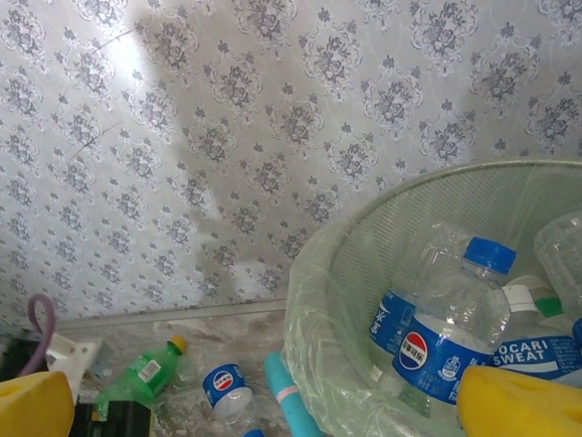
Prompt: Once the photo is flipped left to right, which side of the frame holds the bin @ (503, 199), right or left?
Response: left

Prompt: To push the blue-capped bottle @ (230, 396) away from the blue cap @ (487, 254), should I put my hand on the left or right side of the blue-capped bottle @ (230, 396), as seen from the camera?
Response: right

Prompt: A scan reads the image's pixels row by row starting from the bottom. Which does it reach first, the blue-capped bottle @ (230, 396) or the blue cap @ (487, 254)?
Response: the blue-capped bottle

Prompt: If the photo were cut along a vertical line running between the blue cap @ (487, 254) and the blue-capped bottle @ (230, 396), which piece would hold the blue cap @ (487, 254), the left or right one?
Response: right

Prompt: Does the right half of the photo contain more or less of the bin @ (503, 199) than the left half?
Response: more

